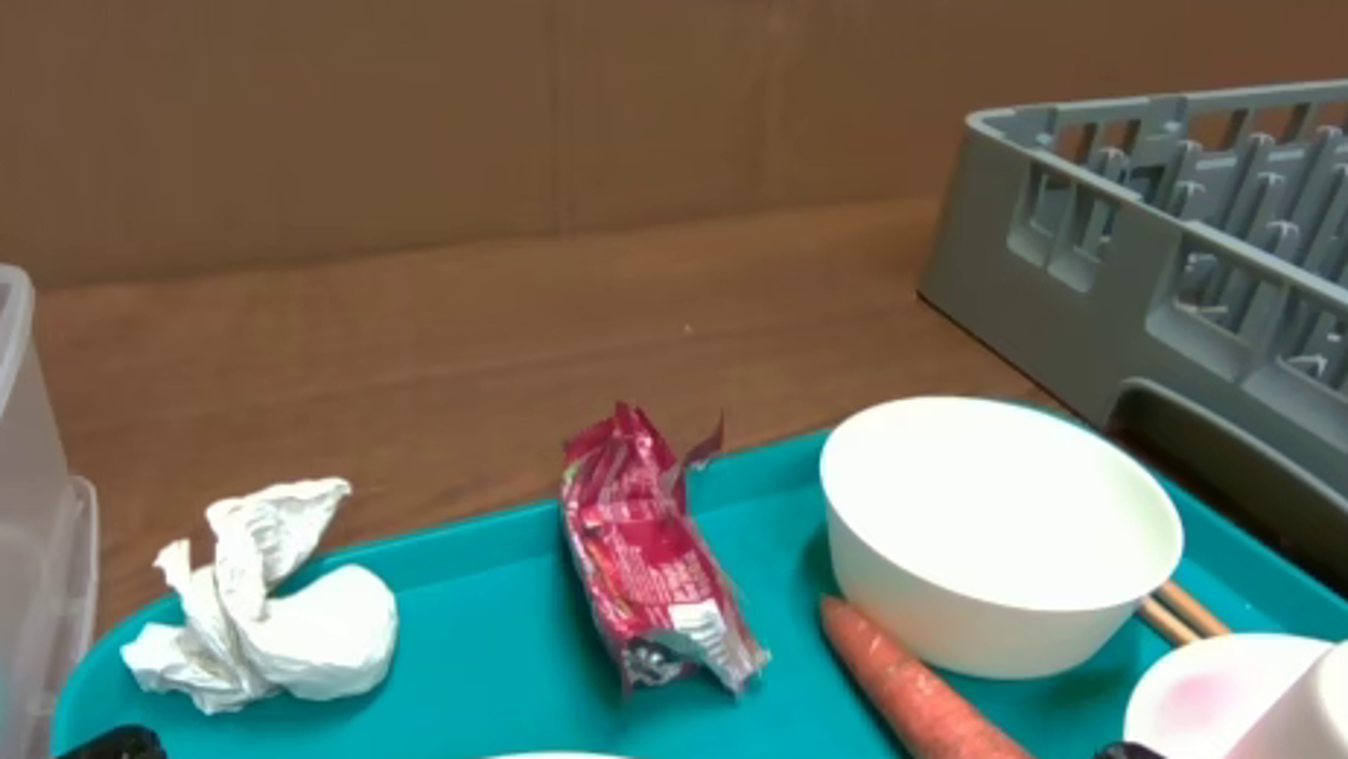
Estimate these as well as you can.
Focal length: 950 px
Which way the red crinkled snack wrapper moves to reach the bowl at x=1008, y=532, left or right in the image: right.
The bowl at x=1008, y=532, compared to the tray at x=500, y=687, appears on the right side in the image.
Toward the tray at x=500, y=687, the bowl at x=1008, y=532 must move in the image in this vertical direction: down.
